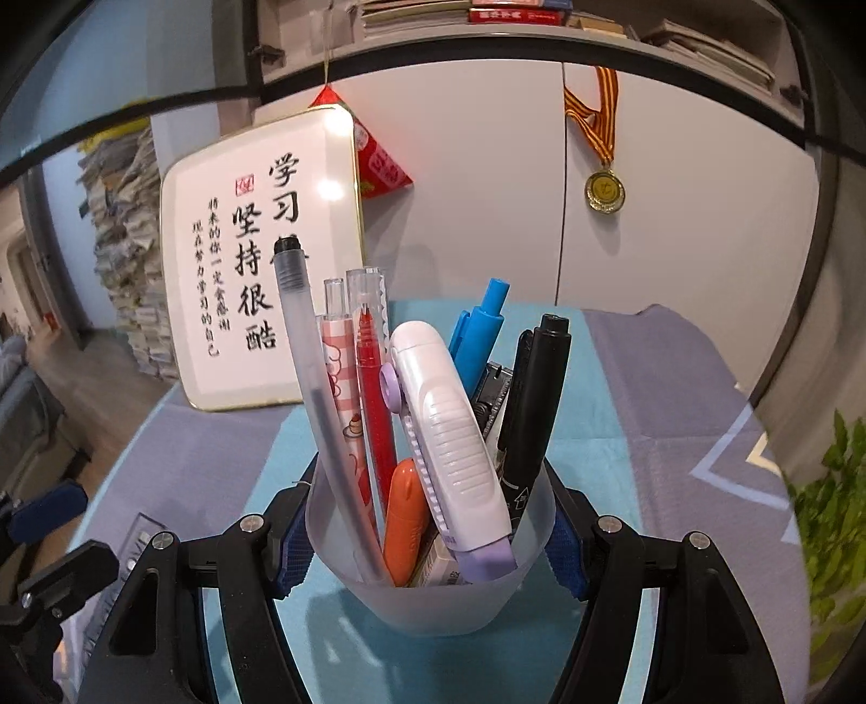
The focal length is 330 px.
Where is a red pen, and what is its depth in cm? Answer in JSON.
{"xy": [374, 390], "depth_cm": 9.6}
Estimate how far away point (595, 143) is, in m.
0.331
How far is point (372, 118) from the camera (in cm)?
38.8
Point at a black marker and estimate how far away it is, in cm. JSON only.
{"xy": [536, 401], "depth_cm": 7.9}
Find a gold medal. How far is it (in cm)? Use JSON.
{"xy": [605, 191], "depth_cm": 37.4}
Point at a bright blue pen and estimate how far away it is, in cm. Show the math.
Pixel: (482, 325)
Opposite edges: (455, 327), (494, 342)
Apparent span = sqrt((494 - 455)^2 + (342 - 327)^2) = 42 px
True span ≈ 1.3 cm
Distance = focal length * true span / apparent span = 330 * 1.3 / 42 = 10.2 cm
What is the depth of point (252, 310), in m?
0.234
